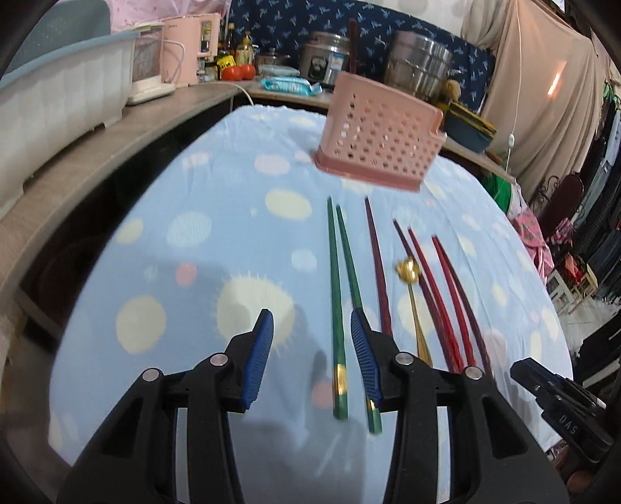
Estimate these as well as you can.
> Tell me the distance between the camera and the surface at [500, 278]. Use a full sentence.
The surface at [500, 278] lies at roughly 26.6 centimeters from the camera.
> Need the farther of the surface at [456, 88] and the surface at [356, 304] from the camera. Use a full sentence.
Checking the surface at [456, 88] against the surface at [356, 304], the farther from the camera turns out to be the surface at [456, 88].
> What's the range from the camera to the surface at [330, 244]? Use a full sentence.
The range from the camera to the surface at [330, 244] is 23.6 centimeters.
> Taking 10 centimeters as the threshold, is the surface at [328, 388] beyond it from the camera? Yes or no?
Yes
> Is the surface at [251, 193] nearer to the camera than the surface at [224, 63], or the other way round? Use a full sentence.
In this photo, of the surface at [224, 63] and the surface at [251, 193], the one closer to the camera is the surface at [251, 193].
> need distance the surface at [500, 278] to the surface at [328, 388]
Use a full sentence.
Between the surface at [500, 278] and the surface at [328, 388], the distance is 29.6 centimeters.
